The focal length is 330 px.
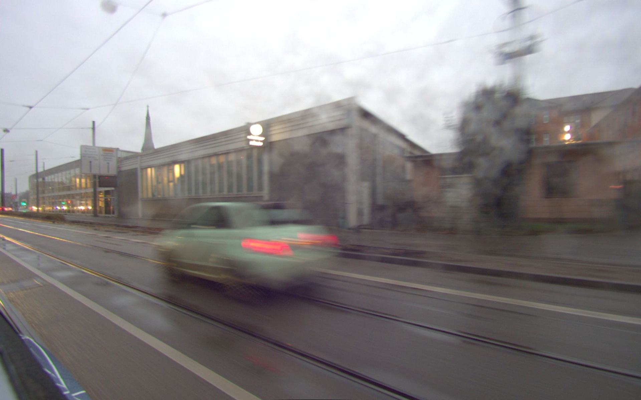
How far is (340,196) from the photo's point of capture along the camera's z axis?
15592 millimetres

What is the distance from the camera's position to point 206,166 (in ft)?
75.9

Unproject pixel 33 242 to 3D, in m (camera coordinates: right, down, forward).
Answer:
(-12.06, 1.82, 14.24)

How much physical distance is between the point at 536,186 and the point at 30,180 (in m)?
80.9

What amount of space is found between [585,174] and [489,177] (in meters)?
5.33

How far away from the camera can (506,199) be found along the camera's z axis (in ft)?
39.6

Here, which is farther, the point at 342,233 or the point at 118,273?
the point at 118,273

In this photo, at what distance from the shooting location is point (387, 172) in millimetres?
19597

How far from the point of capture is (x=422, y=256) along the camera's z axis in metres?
8.12

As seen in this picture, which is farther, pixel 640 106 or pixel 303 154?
pixel 640 106

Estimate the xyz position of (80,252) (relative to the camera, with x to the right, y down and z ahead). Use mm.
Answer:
(-7653, 1691, 10872)

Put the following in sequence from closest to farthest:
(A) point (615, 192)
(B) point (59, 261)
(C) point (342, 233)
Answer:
1. (C) point (342, 233)
2. (B) point (59, 261)
3. (A) point (615, 192)

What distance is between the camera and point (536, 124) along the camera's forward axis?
12.1m

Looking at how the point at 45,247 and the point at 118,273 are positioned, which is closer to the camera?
the point at 45,247

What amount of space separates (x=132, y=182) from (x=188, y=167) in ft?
34.6

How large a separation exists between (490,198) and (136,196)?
98.2 feet

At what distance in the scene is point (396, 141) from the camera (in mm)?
21252

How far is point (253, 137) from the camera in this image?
18.2 meters

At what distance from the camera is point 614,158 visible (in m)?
13.6

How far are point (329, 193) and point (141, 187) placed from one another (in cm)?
2211

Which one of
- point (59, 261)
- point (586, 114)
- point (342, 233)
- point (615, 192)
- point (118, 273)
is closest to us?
point (342, 233)

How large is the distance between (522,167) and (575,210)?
4.97 m

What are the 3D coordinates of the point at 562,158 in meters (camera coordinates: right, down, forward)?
(10.65, -1.71, 14.38)
